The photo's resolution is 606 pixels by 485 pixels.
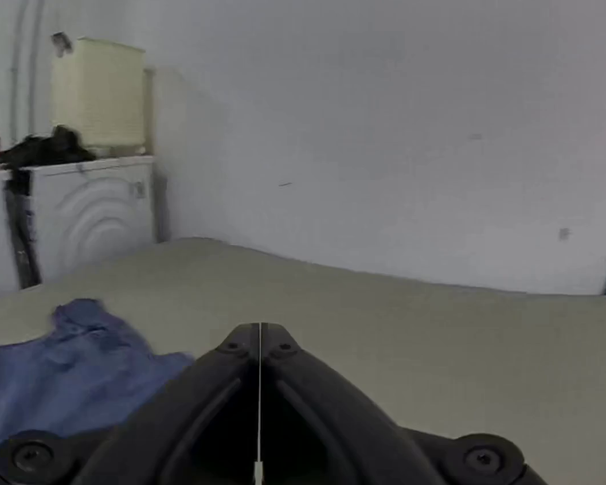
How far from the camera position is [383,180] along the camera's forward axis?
103.8 centimetres

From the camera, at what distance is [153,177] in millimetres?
1440

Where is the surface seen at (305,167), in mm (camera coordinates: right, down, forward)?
(12, -265, 1131)

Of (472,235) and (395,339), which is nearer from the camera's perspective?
(395,339)

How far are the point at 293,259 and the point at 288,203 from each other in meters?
0.216

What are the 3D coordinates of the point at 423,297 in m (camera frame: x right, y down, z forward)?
(0.350, 0.166, 0.909)

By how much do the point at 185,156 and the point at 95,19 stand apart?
1.164m

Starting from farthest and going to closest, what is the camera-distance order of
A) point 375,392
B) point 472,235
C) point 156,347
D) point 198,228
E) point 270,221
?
point 198,228, point 270,221, point 472,235, point 156,347, point 375,392

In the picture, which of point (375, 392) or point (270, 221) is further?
point (270, 221)

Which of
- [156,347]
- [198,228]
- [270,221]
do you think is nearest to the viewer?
[156,347]

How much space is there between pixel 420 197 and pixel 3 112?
2.078 meters

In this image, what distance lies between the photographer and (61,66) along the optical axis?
3.092ft

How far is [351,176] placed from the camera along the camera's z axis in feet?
3.533

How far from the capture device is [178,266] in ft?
3.368

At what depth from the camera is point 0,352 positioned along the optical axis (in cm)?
44.5

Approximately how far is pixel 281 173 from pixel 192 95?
1.764 ft

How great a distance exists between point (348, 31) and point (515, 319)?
1011mm

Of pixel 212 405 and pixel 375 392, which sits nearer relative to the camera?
pixel 212 405

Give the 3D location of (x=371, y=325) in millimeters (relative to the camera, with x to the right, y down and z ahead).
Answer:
(163, 201, 760)

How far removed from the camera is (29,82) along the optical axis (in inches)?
48.49

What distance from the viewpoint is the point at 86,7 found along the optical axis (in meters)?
1.343

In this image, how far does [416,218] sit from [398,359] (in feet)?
1.751

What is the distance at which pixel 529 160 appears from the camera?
842mm
